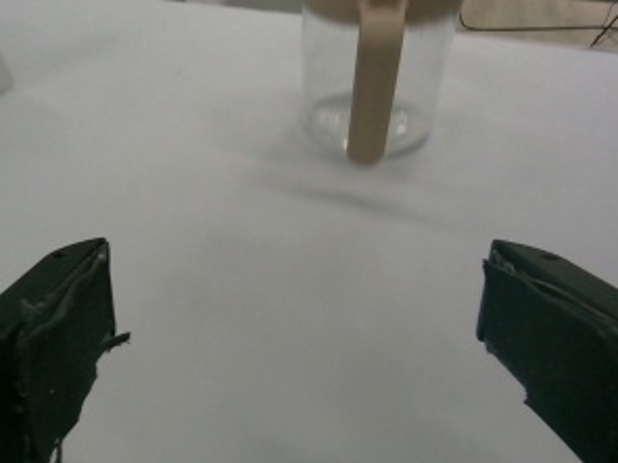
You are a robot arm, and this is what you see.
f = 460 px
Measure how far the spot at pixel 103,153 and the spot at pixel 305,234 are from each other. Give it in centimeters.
14.2 cm
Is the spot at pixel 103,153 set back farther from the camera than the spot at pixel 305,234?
Yes
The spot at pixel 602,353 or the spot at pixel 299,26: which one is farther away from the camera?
The spot at pixel 299,26
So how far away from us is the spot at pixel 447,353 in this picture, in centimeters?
18.4 cm
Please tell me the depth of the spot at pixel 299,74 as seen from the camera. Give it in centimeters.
33.7 cm
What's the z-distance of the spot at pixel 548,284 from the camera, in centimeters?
8.2 cm
